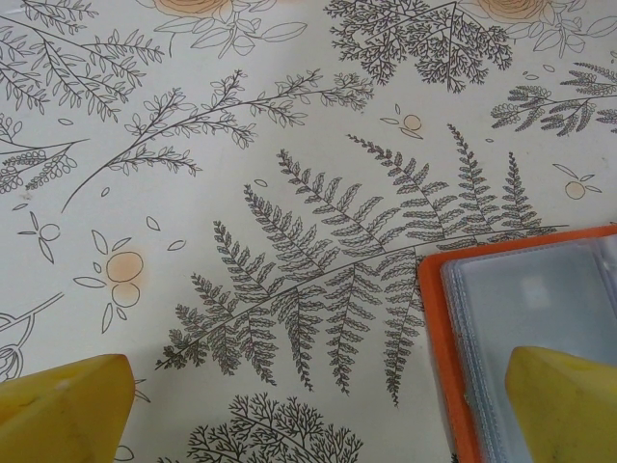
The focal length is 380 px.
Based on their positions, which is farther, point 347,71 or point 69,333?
point 347,71

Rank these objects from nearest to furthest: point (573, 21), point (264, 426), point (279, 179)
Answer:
point (264, 426) < point (279, 179) < point (573, 21)

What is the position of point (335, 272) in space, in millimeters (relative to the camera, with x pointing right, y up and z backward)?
(9, -15, -140)

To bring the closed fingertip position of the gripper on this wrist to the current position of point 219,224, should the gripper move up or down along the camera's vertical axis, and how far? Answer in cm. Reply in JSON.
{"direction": "up", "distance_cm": 3.7}

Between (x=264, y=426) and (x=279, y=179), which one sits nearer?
(x=264, y=426)

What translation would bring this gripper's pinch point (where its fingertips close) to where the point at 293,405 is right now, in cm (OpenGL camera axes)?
(-0.8, -2.5, -3.5)

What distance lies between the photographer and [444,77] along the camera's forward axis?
16.3 cm

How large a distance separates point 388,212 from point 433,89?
0.060 m

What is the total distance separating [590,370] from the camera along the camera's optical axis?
7.6 centimetres

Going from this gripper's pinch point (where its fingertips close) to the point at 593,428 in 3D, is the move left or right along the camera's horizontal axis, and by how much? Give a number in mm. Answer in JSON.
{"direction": "right", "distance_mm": 48}

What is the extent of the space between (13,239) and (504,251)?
17.7 centimetres

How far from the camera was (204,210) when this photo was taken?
5.58 inches

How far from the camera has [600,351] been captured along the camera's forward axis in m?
0.129

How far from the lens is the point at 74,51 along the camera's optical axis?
15.3 cm

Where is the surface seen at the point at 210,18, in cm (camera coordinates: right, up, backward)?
(-4.4, 9.2, -16.1)

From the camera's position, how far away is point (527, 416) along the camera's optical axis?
8.6 centimetres

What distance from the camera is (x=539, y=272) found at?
13.2 centimetres

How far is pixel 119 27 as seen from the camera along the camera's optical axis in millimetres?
157

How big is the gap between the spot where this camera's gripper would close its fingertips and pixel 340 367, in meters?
0.042

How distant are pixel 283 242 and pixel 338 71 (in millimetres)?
78

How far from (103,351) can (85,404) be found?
0.184ft

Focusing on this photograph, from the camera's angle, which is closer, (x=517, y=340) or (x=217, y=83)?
(x=517, y=340)

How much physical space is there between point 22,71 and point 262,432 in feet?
0.546

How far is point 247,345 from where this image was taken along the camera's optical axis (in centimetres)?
13.2

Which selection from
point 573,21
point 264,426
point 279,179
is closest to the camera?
point 264,426

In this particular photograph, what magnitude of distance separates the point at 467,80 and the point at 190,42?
4.74 inches

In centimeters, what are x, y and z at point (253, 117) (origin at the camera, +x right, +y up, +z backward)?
(-2.4, 4.7, -15.2)
